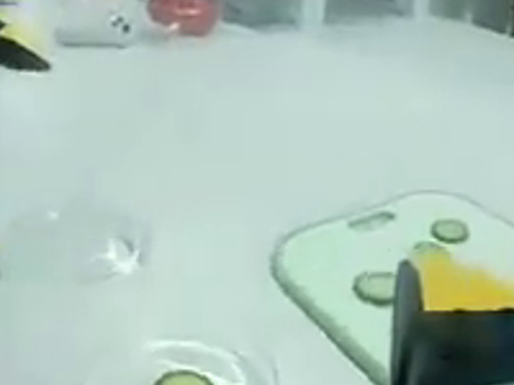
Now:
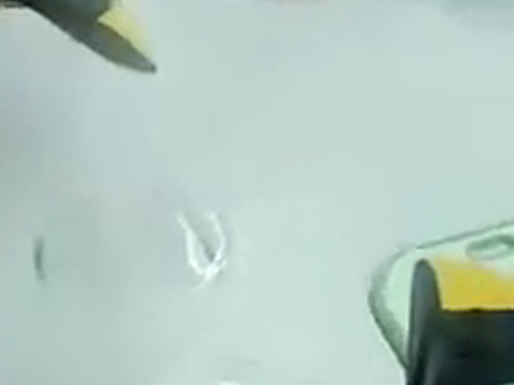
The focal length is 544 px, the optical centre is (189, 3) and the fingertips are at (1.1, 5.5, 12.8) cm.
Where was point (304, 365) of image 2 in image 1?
[223, 319]
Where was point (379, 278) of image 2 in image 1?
[276, 251]
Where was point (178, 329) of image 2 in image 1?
[116, 304]
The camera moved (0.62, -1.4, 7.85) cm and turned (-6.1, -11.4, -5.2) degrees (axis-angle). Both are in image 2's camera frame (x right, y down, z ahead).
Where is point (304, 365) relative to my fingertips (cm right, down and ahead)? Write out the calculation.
In image 1: (223, 319)
Lens distortion: too large to triangulate
Estimated depth ≈ 21.4 cm
Right of the camera ≈ 5.5 cm
Down from the camera ≈ 17.4 cm
Offset = (right, down, depth) - fingertips = (5.5, 17.4, 21.4) - (1.1, 5.5, 12.8) = (4.4, 11.9, 8.6) cm
Between the fingers? no
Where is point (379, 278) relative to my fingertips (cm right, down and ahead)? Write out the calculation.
In image 1: (276, 251)
Lens distortion: too large to triangulate
Estimated depth ≈ 27.2 cm
Right of the camera ≈ 11.0 cm
Down from the camera ≈ 16.0 cm
Offset = (right, down, depth) - fingertips = (11.0, 16.0, 27.2) - (1.1, 5.5, 12.8) = (9.9, 10.5, 14.4) cm
Between the fingers? no
